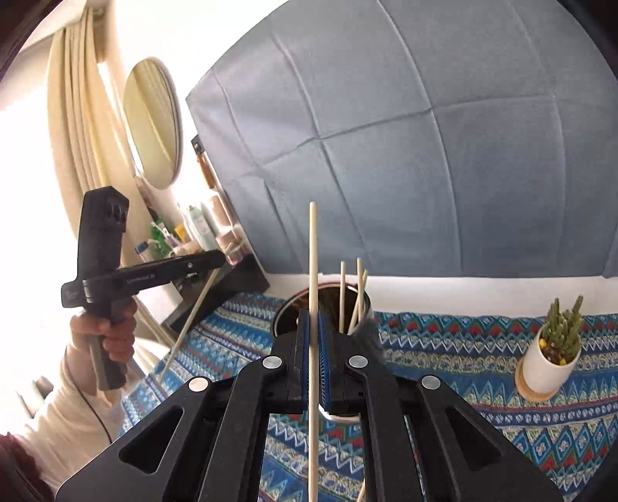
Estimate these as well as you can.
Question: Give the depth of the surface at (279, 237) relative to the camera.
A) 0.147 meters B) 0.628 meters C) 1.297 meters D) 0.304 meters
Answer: B

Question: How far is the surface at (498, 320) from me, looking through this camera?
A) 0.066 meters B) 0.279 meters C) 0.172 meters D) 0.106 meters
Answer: B

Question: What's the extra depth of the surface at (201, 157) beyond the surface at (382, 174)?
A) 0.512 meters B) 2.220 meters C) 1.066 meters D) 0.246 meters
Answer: D

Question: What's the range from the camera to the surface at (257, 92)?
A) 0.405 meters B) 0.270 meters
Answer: A

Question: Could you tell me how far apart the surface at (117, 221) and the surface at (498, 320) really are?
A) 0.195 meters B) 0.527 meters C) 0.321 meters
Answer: B

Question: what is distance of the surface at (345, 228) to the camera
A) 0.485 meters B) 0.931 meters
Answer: A

